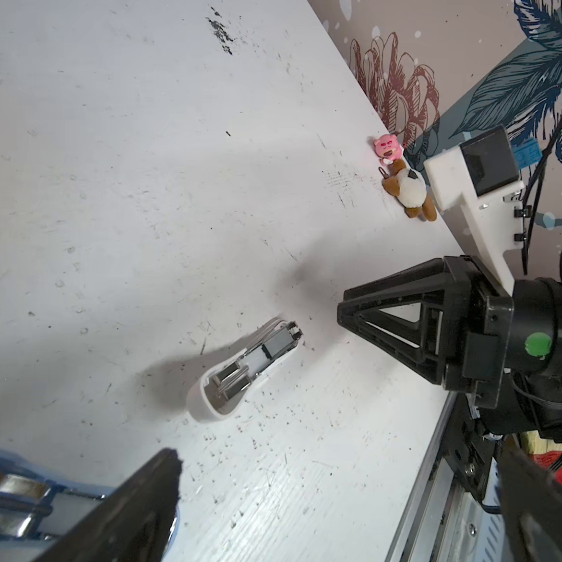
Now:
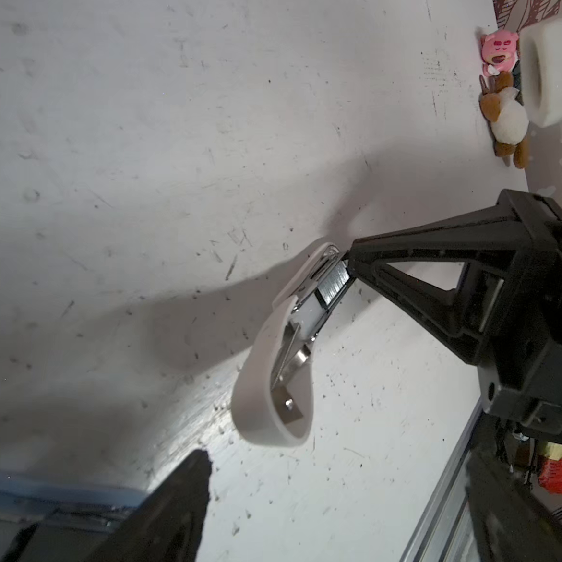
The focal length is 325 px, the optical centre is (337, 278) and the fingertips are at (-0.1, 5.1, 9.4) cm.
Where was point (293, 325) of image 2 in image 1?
[240, 365]
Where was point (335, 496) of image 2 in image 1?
[312, 499]
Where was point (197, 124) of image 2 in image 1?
[168, 264]
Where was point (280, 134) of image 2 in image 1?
[224, 256]
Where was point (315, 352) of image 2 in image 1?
[274, 391]
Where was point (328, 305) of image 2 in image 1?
[273, 355]
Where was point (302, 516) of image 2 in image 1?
[285, 514]
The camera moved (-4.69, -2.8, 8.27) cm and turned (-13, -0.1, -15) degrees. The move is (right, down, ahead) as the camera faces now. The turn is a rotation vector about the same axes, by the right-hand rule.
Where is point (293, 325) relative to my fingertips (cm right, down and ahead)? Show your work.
Match in image 1: (240, 365)
Lens distortion: small, but non-square pixels can throw off triangulation
Depth ≈ 12.3 cm
Right of the camera = (x - centre x) · depth / focal length = (293 - 337) · 12.3 / 325 = -1.7 cm
Down from the camera = (y - centre y) · depth / focal length = (325 - 278) · 12.3 / 325 = 1.8 cm
From the fingertips = (right, down, depth) - fingertips = (-1.7, 1.8, 12.3) - (-0.1, 5.1, 9.4) = (-1.6, -3.3, 2.9) cm
Is that point where the fingertips would close? no
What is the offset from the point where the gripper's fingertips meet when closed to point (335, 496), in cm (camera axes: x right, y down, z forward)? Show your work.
Match in image 1: (312, 499)
Lens distortion: small
With the camera's turn undone = (312, 499) rotated by (13, 0.1, 15) degrees = (274, 393)
Parallax in y = 393 - 496 = -103 px
Pixels from centre = 393 - 278 = 115 px
Depth = (focal length · move down - pixels from centre · move ahead) / parallax = (325 · (-2.8) - 115 · 8.27) / (-103) = (-910 - 951.05) / (-103) = -1861.05 / (-103) = 18.1 cm
Right of the camera ≈ -0.1 cm
Down from the camera ≈ 11.4 cm
From the fingertips = (right, down, depth) - fingertips = (-0.1, 11.4, 18.1) - (-0.1, 5.1, 9.4) = (0.0, 6.3, 8.7) cm
Is that point where the fingertips would close? no
